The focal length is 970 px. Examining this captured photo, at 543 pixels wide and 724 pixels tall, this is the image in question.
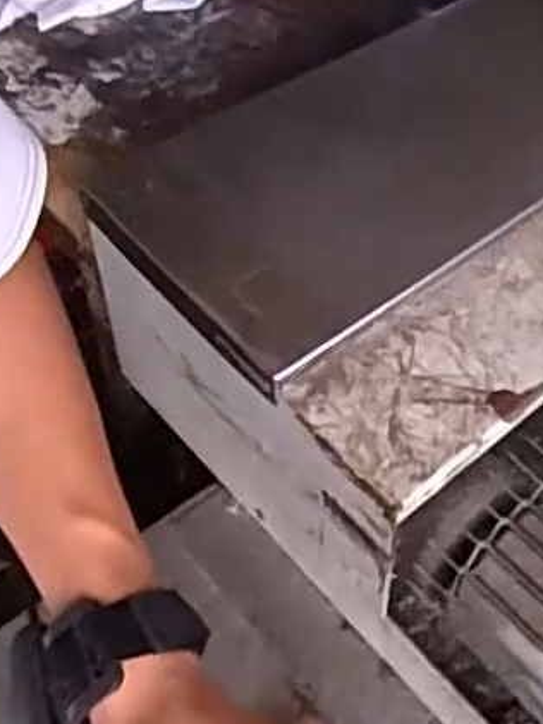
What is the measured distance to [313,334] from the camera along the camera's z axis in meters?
0.563

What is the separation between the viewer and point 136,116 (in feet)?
2.565

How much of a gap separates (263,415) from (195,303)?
3.07 inches

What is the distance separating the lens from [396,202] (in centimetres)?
62.6

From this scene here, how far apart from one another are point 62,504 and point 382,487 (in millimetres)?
187

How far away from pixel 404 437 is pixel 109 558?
8.02 inches

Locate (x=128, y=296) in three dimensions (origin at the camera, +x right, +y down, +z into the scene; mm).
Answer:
(-99, -47, 691)

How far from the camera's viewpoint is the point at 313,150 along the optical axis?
0.653 m

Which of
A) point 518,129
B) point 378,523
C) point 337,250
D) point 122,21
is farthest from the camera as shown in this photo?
point 122,21

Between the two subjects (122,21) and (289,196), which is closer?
(289,196)

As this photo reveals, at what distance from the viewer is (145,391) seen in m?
0.758

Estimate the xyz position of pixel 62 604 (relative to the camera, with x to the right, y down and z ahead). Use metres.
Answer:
(-0.077, 0.089, 0.386)

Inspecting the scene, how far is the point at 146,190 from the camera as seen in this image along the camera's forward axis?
62.9 centimetres

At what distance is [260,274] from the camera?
1.923 feet

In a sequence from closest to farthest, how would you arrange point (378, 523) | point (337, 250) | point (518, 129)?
point (378, 523), point (337, 250), point (518, 129)

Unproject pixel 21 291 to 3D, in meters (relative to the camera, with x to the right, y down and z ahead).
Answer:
(-0.109, -0.032, 0.438)

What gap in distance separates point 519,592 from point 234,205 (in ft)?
0.950

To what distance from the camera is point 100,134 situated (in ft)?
2.499

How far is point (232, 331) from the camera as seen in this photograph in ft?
1.851

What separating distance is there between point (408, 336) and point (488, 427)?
0.248 feet

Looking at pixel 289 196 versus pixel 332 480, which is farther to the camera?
pixel 289 196

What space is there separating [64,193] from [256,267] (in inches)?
8.22
